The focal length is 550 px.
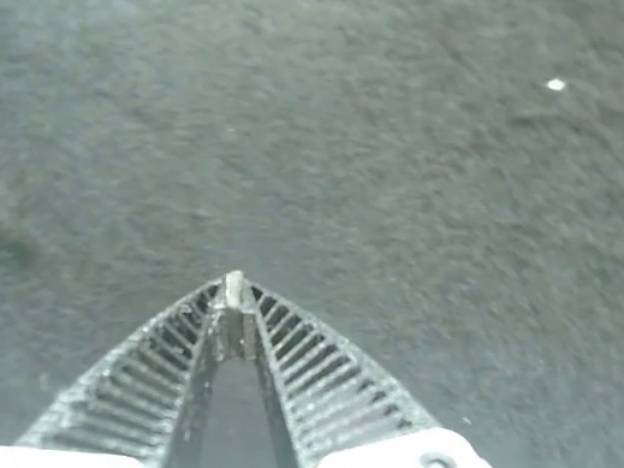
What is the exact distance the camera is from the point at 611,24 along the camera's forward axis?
0.15 metres

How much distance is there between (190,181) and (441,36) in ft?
0.25

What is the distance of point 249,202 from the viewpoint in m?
0.14

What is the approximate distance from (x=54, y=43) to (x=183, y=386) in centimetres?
9.6

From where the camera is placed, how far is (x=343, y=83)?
141mm

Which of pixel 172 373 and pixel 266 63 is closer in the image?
pixel 172 373

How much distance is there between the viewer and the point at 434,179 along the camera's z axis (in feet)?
0.46

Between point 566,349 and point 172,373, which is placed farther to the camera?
point 566,349

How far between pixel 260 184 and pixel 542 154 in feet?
0.24

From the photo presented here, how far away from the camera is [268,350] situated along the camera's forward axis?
4.08 inches

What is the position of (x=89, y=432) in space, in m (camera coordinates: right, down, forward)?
(-0.034, 0.030, 0.082)

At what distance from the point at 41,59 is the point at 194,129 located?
43 mm

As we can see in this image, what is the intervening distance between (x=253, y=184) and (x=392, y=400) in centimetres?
6.6

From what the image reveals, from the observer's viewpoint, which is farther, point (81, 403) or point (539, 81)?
point (539, 81)

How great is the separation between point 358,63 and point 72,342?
100 millimetres

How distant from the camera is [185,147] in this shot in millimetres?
136

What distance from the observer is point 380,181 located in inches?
5.50

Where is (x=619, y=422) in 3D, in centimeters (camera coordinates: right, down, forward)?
(7.6, 4.7, 14.1)

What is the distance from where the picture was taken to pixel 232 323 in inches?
4.59

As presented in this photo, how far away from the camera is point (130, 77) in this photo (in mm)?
137

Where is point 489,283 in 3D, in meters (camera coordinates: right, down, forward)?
(0.045, 0.012, 0.141)
